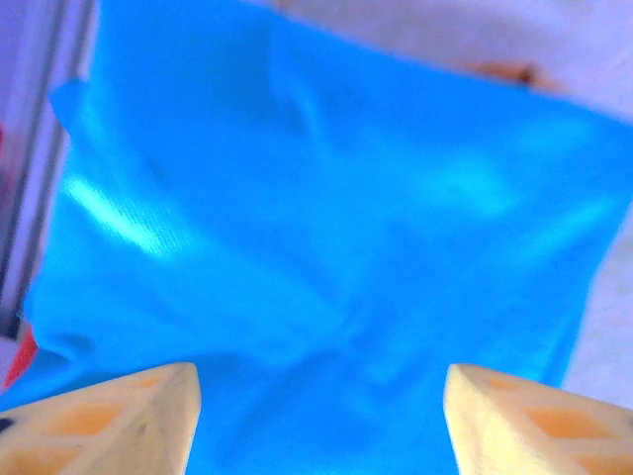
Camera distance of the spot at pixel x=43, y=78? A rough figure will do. 25 centimetres
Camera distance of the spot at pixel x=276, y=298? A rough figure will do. 17 centimetres
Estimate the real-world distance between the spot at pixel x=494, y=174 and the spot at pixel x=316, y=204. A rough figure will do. 8 centimetres
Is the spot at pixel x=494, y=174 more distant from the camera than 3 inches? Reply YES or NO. YES
